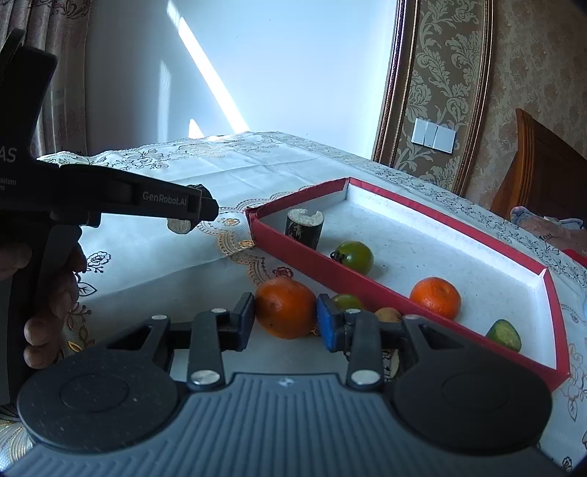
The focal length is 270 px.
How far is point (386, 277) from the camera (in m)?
0.24
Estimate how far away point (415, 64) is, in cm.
70.4
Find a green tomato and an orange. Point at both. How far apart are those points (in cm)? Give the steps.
Green tomato: pixel (347, 301), depth ~ 16.9 cm
Orange: pixel (284, 307), depth ~ 12.8 cm
Difference in the image plane ~ 4.1 cm
Depth difference = 16.9 - 12.8 = 4.1 cm
Total distance = sqrt(difference in the image plane**2 + depth difference**2) = sqrt(4.1**2 + 4.1**2) = 5.8 cm
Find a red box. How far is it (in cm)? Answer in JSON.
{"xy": [323, 261], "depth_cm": 20.8}
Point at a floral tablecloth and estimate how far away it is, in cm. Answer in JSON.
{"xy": [154, 239], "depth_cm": 24.8}
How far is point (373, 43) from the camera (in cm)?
71.4
